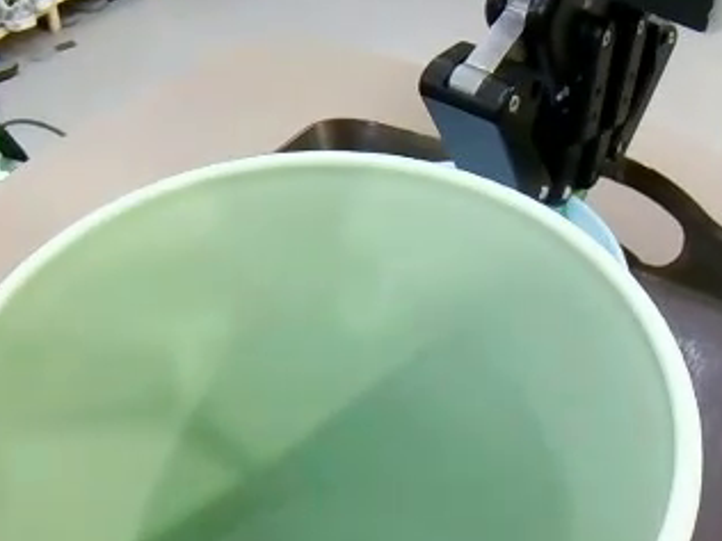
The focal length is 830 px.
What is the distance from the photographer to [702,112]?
2.290m

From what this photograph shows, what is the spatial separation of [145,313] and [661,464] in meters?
0.073

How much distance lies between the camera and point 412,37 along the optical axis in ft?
8.793

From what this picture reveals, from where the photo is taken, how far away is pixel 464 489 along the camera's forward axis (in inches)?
5.39

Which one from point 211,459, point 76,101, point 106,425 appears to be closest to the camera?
point 106,425

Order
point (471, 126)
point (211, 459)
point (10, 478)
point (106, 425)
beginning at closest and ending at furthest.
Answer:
point (10, 478)
point (106, 425)
point (211, 459)
point (471, 126)

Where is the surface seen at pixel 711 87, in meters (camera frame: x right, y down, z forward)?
(1.096, -0.599, 2.421)

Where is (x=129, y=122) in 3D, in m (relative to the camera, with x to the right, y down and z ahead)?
(-0.138, -0.092, 0.485)

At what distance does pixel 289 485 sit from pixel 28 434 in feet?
0.192

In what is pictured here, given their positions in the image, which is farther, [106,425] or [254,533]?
[254,533]

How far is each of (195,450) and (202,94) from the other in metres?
0.407

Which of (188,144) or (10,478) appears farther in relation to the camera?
(188,144)

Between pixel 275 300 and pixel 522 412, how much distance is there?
41 mm

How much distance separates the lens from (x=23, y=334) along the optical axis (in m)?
0.099

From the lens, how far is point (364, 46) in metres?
2.633

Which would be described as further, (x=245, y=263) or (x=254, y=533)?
(x=254, y=533)

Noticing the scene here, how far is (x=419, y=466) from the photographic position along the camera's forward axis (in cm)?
14.0

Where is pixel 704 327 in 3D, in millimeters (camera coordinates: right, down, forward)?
(146, 21, 331)

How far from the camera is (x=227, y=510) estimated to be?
0.144 meters

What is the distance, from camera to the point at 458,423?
0.131 m

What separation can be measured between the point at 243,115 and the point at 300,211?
0.377 m

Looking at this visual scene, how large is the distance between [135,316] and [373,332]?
1.46 inches

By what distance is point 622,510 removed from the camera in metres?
0.095
